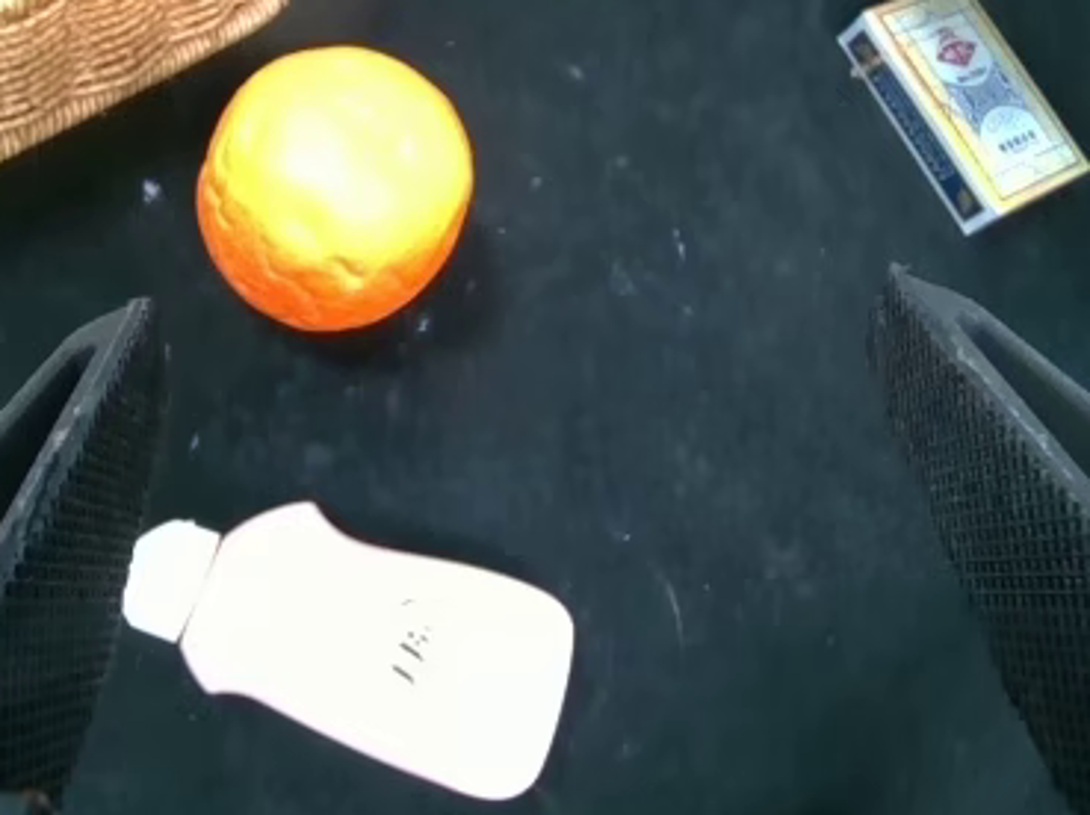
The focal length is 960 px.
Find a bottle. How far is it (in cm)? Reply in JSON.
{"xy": [388, 645], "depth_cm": 23.3}
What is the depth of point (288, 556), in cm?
23.5
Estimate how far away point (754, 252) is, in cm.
34.4
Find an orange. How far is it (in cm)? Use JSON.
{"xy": [335, 172], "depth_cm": 23.0}
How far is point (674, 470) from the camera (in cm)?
30.4
